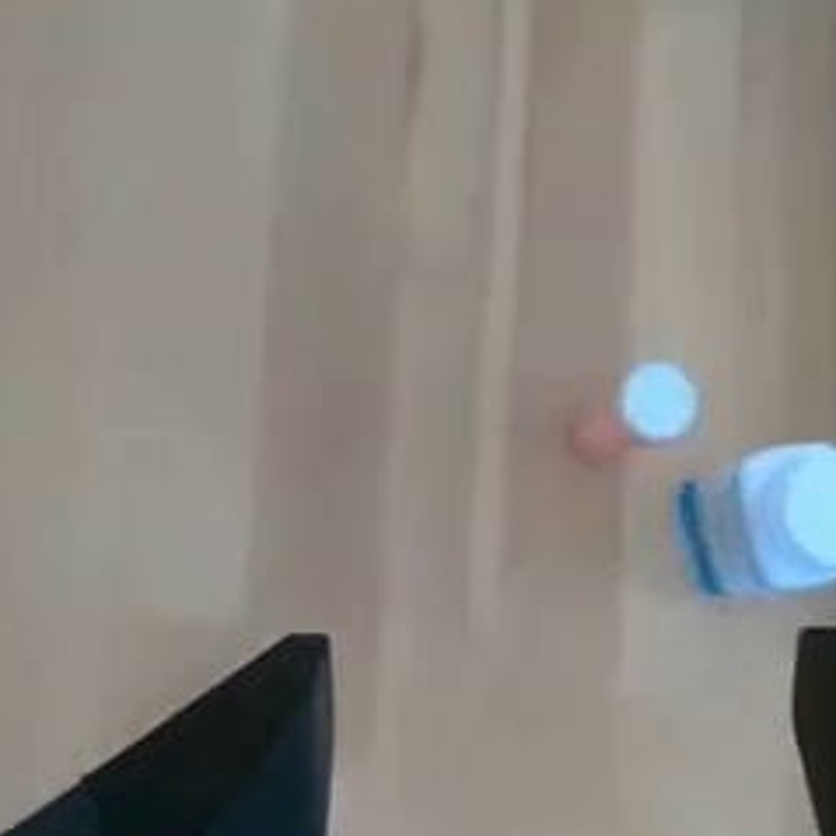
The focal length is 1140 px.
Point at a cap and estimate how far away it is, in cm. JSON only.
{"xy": [659, 390], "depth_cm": 38.7}
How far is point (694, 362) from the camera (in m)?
0.459
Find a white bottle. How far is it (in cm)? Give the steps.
Position in the image: (785, 522)
Edges: (779, 449), (794, 588)
Apparent span = sqrt((794 - 779)^2 + (588 - 449)^2) = 140 px
True span: about 4.8 cm
Depth = focal length * true span / apparent span = 1140 * 4.8 / 140 = 39.1 cm
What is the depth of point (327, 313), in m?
0.427
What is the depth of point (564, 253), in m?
0.452
